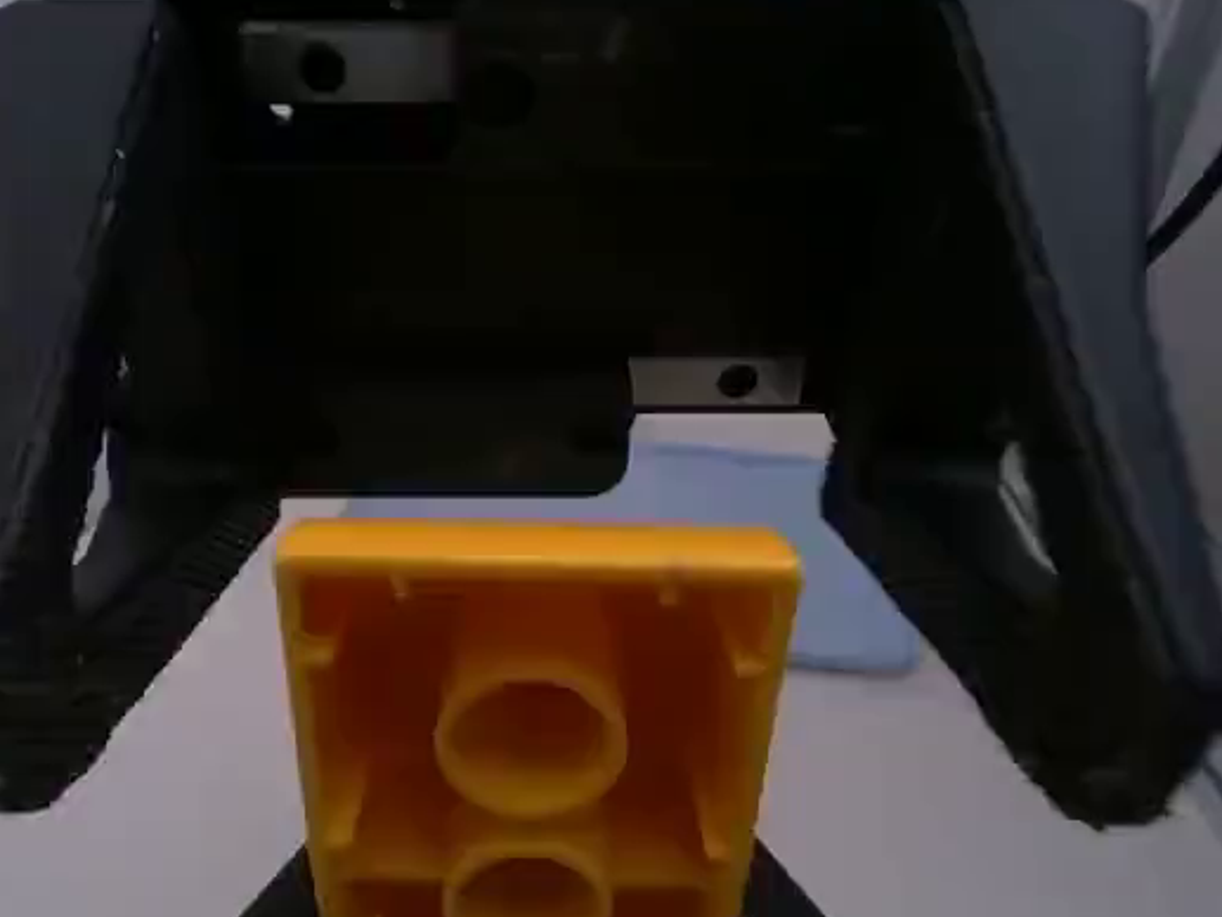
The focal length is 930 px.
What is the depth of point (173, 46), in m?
0.09
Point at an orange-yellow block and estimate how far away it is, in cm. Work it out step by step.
Location: (537, 705)
Edges: (306, 802), (757, 802)
Size in the image = 757 - 306 = 451 px
Actual size ≈ 3.3 cm
Depth = focal length · actual size / size in the image = 930 · 3.3 / 451 = 6.8 cm
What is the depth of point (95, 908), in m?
0.39
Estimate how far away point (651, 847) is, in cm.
7.2
